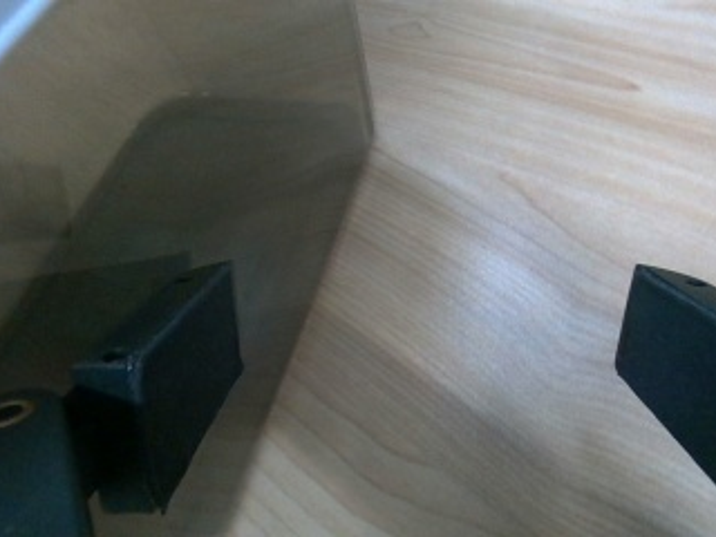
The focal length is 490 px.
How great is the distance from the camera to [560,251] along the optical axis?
15.4cm

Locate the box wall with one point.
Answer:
(130, 177)

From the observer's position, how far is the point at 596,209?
0.157m

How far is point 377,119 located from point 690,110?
0.116 metres

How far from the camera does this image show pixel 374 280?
0.545ft

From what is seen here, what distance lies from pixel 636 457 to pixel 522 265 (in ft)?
0.206

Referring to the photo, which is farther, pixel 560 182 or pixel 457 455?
pixel 560 182

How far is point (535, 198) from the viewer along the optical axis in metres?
0.165

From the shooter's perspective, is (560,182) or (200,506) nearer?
(200,506)

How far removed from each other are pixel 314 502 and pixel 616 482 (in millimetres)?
81

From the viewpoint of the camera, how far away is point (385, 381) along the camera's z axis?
14.8 cm

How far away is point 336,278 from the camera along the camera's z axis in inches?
6.71

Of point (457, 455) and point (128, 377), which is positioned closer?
point (128, 377)

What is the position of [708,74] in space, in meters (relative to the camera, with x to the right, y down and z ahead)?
(0.128, -0.071, 0.171)

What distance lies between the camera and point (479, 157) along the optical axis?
180mm

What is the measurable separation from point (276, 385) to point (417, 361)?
4.6 cm

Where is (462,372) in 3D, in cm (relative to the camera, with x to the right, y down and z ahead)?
(3.1, 3.1, 14.3)

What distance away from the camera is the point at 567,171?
167 millimetres
